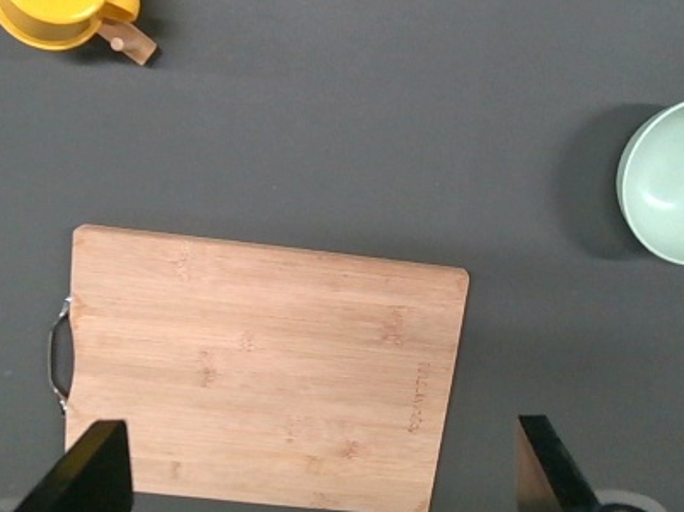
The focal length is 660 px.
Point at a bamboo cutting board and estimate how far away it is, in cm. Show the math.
Location: (272, 374)
Edges: (76, 353), (447, 396)
Span in pixels = √((447 - 76)² + (396 - 353)²) = 373 px
Real span ≈ 32.4 cm
Depth = focal length × real span / span in pixels = 660 × 32.4 / 373 = 57.3 cm
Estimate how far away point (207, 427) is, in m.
0.583
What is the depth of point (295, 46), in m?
0.531
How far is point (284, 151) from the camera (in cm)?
54.8
